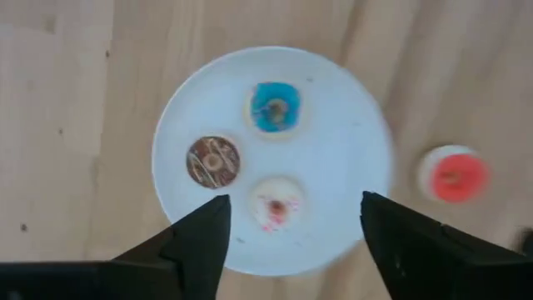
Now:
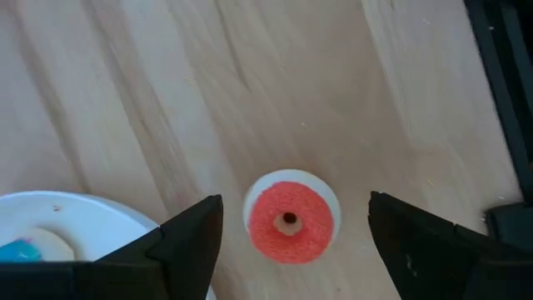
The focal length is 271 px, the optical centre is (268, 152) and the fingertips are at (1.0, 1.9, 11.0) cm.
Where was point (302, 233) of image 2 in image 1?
[459, 184]
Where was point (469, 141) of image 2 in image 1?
out of view
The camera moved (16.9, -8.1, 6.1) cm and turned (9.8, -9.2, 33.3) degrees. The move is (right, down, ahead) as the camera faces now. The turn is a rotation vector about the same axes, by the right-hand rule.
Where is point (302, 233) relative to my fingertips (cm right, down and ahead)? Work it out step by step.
Match in image 1: (459, 184)
Lens distortion: small
Without the rotation = (459, 184) rotated by (-9.8, 9.2, -33.3) degrees = (528, 96)
Disparity in x = 528 − 302 = 226 px
Pixels from centre = 528 − 268 = 260 px
Depth = (focal length × move right − pixels from centre × move ahead) / disparity = (271 × 16.9 − 260 × 6.1) / 226 = (4579.9 − 1586) / 226 = 2993.9 / 226 = 13.2 cm
Right of the camera = (x − centre x) × depth / focal length = (302 − 268) × 13.2 / 271 = 1.7 cm
Down from the camera = (y − centre y) × depth / focal length = (233 − 152) × 13.2 / 271 = 3.9 cm
From the fingertips = (right, down, depth) − fingertips = (1.7, 3.9, 13.2) − (1.0, 1.9, 11.0) = (0.7, 2.0, 2.2) cm
Would the fingertips close on that exact spot? no
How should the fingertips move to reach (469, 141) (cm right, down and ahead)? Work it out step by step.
Match in image 1: out of view, so can't triangulate
Depth by eye ≈ 14.4 cm
Right of the camera = (x − centre x) × depth / focal length = (469 − 268) × 14.4 / 271 = 10.7 cm
Down from the camera = (y − centre y) × depth / focal length = (141 − 152) × 14.4 / 271 = -0.6 cm
From the fingertips = (right, down, depth) − fingertips = (10.7, -0.6, 14.4) − (1.0, 1.9, 11.0) = (9.7, -2.5, 3.4) cm
Would the fingertips close on that exact spot? no
